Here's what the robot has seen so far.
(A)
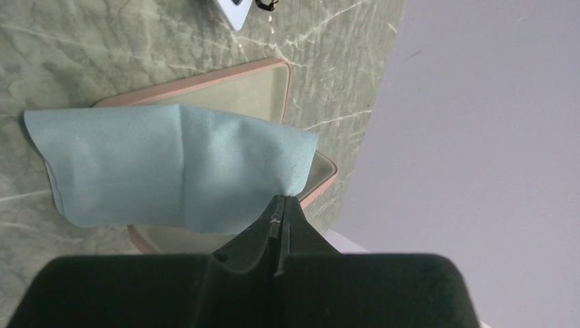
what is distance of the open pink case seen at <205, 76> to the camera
0.192 m
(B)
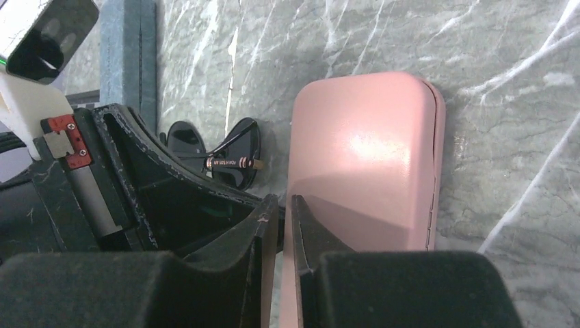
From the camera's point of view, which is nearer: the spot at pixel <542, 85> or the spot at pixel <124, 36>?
the spot at pixel <542, 85>
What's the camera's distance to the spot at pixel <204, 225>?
0.148 m
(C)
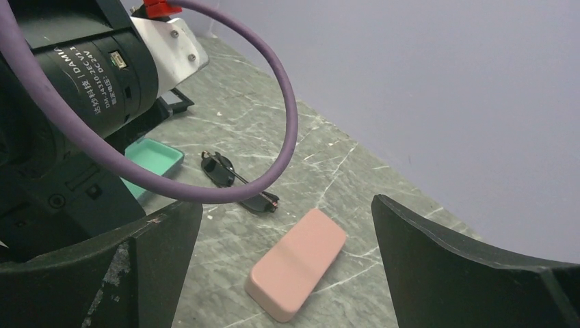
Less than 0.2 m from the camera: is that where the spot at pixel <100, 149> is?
yep
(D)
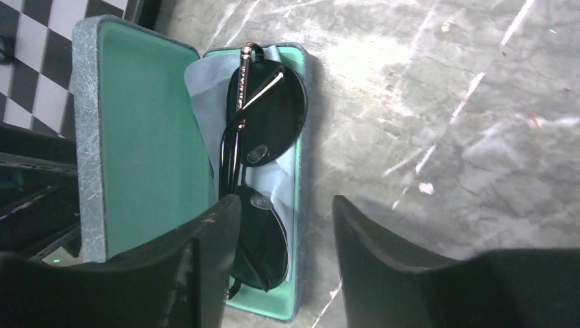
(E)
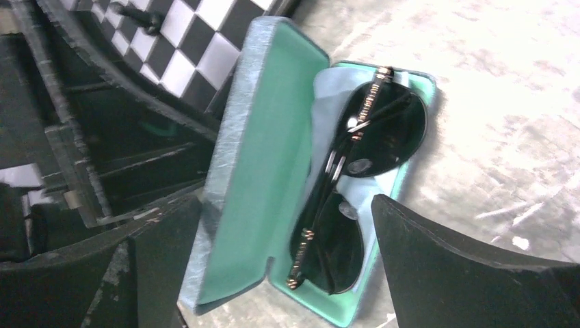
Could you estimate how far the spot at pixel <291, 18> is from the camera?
0.231 m
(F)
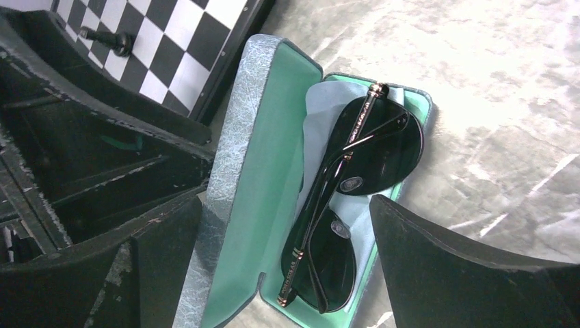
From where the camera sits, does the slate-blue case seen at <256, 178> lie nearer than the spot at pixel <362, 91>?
yep
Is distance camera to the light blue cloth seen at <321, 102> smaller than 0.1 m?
nope
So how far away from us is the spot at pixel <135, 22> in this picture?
0.278 m
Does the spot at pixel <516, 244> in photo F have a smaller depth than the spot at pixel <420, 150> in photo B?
nope
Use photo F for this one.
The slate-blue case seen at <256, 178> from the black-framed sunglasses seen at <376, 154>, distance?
0.069 m
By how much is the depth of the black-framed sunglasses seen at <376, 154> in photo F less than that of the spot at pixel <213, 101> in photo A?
0.043 m
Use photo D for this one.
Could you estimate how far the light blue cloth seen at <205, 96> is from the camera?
0.162 m
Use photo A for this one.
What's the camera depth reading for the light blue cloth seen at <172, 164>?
0.157 m
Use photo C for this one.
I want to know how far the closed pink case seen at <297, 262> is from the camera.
0.363 m
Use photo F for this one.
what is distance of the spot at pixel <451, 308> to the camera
0.072 m
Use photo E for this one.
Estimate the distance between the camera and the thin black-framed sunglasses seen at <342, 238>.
0.181 m
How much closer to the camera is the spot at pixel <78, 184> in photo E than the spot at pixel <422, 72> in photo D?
0.022 m
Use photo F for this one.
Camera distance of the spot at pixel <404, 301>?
0.103 m
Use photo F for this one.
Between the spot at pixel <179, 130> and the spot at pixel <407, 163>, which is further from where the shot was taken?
the spot at pixel <179, 130>
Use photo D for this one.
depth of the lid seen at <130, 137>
0.141 m
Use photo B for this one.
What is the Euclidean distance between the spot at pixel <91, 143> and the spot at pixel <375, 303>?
0.124 m
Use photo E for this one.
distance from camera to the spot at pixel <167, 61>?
0.275 m
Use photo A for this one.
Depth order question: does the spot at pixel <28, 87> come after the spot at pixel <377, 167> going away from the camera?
nope
